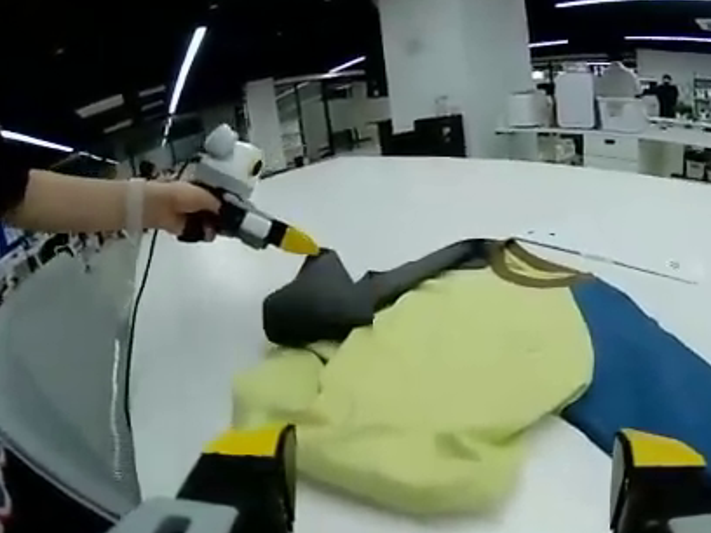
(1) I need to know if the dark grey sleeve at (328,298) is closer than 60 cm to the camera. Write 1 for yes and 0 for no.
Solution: 1
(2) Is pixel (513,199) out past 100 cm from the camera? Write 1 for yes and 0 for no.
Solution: 0
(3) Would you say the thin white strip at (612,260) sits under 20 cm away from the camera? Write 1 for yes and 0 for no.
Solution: 0
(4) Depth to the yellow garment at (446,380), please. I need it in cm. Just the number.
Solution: 26.6
